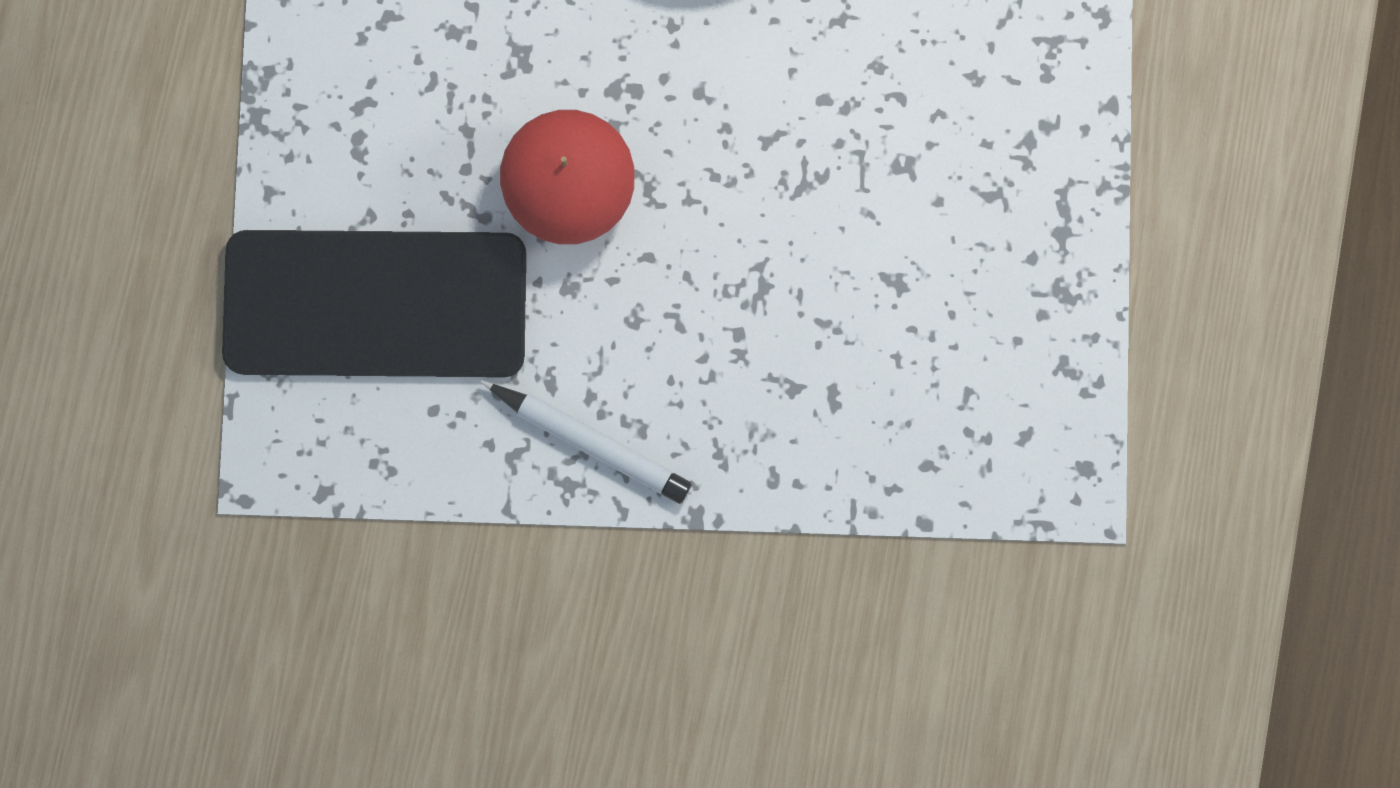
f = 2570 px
How much is the distance from the phone @ column 374, row 303 to the point at column 19, row 517? Reply in plain English. In the real scene, the phone @ column 374, row 303 and the point at column 19, row 517 are separated by 0.20 m, point to point.
How far apart are the point at column 1315, row 378 and the point at column 1379, row 128 in real space, point to point? Reply in plain English. The distance separating the point at column 1315, row 378 and the point at column 1379, row 128 is roughly 0.94 m.
What's the distance between the point at column 576, row 434 and the point at column 1015, row 231? Reply in plain English. The direct distance between the point at column 576, row 434 and the point at column 1015, row 231 works out to 0.24 m.
Please compute the straight-line distance between the point at column 482, row 78 and the point at column 233, row 363. Reply in plain English. The direct distance between the point at column 482, row 78 and the point at column 233, row 363 works out to 0.19 m.
Tell which is farther away: the phone @ column 374, row 303 or the point at column 1379, row 128. Reply in plain English. Comparing the phone @ column 374, row 303 with the point at column 1379, row 128, the object at greater depth is the point at column 1379, row 128.
Depth reading at the point at column 19, row 517? Reply in plain English. The camera is separated from the point at column 19, row 517 by 1.25 m.
How far back from the lens is the point at column 576, row 434? Reply in plain English. The range from the camera to the point at column 576, row 434 is 1.24 m.
